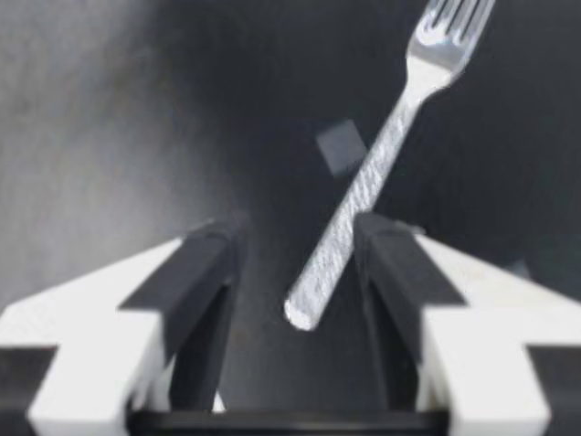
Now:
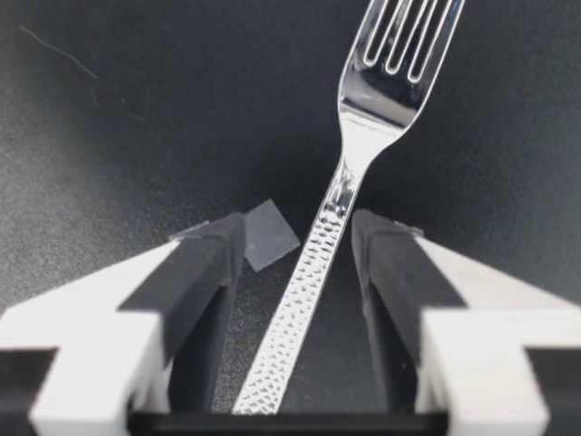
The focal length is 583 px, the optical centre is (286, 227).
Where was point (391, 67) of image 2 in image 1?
[445, 34]
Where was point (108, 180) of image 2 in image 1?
[240, 97]
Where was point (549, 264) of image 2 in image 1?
[540, 183]
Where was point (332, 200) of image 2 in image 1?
[392, 123]
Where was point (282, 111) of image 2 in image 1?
[367, 60]
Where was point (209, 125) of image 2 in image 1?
[316, 66]
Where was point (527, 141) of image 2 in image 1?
[528, 94]
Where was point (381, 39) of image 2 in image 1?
[437, 18]
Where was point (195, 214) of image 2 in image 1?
[296, 126]
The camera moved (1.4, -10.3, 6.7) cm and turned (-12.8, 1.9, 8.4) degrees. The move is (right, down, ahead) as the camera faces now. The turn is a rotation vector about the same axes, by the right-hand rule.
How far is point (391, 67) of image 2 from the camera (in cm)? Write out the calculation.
Same point in image 1: (445, 34)
Lens distortion: small
Without the rotation = (445, 34) rotated by (12.8, -1.9, -8.4) degrees = (398, -145)
Shift in y = -145 - 67 = -212 px
Pixels from centre = -145 - 227 = -372 px
Depth = (focal length · move down - pixels from centre · move ahead) / shift = (583 · (-10.3) - (-372) · 6.7) / (-212) = (-6004.9 - (-2492.4)) / (-212) = -3512.5 / (-212) = 16.6 cm
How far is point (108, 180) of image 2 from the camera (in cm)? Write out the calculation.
Same point in image 1: (240, 97)
Lens distortion: small
Without the rotation = (240, 97) rotated by (12.8, -1.9, -8.4) degrees = (186, -39)
Shift in y = -39 - 180 = -219 px
Pixels from centre = -39 - 227 = -266 px
Depth = (focal length · move down - pixels from centre · move ahead) / shift = (583 · (-10.3) - (-266) · 6.7) / (-219) = (-6004.9 - (-1782.2)) / (-219) = -4222.7 / (-219) = 19.3 cm
